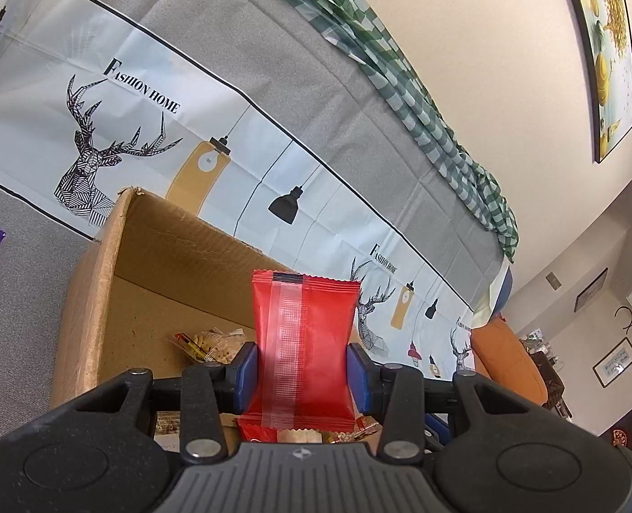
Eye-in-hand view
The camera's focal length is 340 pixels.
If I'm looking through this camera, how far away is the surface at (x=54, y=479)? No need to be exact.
Somewhere near 4 cm.

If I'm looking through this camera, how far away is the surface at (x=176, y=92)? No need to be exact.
Somewhere near 40 cm.

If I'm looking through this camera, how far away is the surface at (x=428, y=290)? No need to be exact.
Somewhere near 94 cm.

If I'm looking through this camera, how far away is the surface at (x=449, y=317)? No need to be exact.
Somewhere near 109 cm.

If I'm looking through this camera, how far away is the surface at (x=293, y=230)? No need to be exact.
Somewhere near 61 cm.

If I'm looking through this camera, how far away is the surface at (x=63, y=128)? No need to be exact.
Somewhere near 32 cm.

